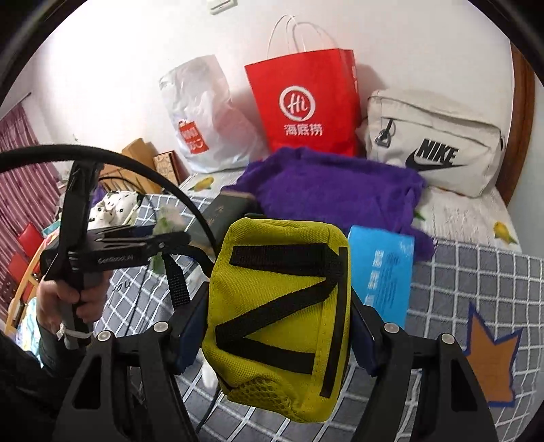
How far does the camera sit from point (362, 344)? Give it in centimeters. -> ~7.3 centimeters
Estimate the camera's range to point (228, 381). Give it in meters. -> ~0.078 meters
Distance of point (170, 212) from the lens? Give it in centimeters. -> ~22.2 centimeters
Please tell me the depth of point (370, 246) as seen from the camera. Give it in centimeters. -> ~22.9 centimeters
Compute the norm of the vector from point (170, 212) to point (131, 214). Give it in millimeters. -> ~1146 millimeters
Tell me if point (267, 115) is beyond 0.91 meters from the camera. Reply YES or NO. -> NO
